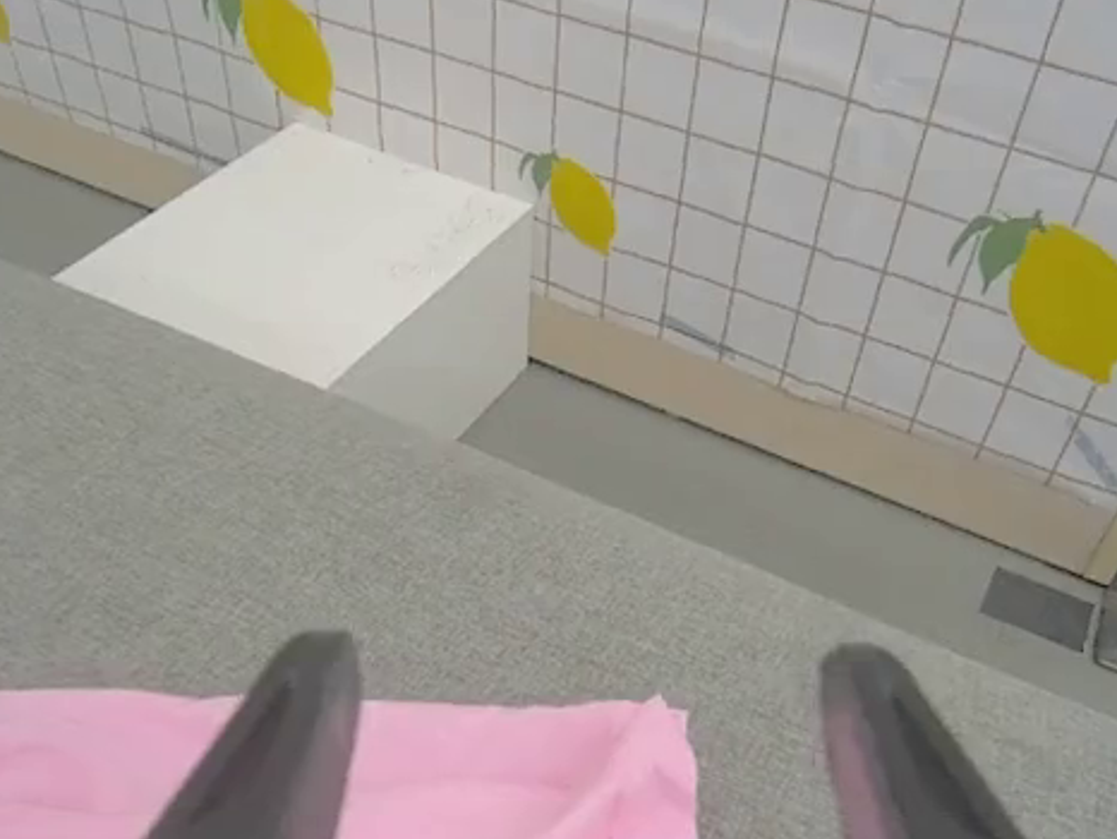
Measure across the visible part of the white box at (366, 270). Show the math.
True span ≈ 27.2 cm
Endpoints: (180, 194), (528, 337)
Span in the image = √((528 - 180)² + (337 - 194)²) = 376 px
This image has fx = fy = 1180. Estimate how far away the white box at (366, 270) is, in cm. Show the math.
Depth = focal length · true span / span in the image = 1180 · 27.2 / 376 = 85.4 cm
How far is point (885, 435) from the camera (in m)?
0.823
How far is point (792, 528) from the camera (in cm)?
83.6
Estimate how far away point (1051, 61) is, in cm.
62.1
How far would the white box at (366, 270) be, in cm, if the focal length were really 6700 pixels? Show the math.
Depth = focal length · true span / span in the image = 6700 · 27.2 / 376 = 484.7 cm
